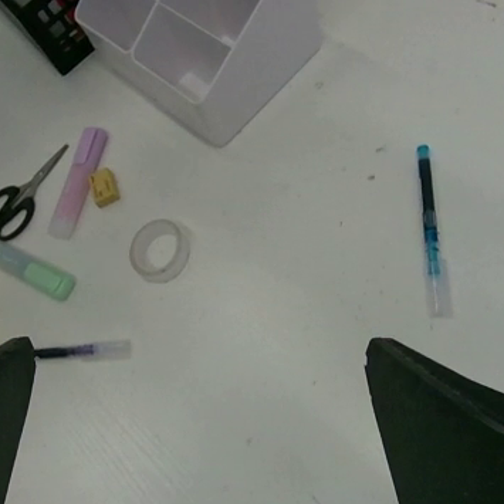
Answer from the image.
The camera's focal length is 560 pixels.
how far away is the green marker from the camera in this shot
Report lengths in inches.
19.8 in.
Does the green marker appear on the right-hand side relative to the gripper? Return a boolean.
False
